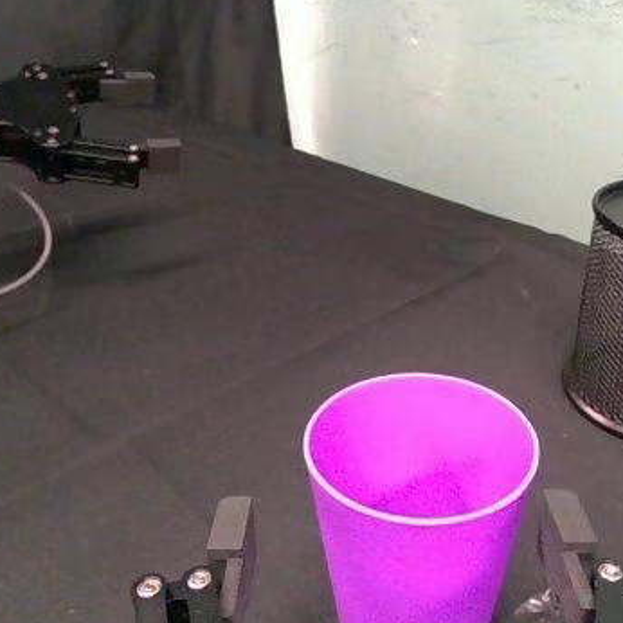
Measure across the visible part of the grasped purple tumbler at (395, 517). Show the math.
Actual span ≈ 5.0 cm
Edges: (318, 519), (518, 516)
Apparent span = √((518 - 318)² + (519 - 516)²) = 200 px
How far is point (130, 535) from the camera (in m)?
0.270
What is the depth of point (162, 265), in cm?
48.5
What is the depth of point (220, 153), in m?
0.724
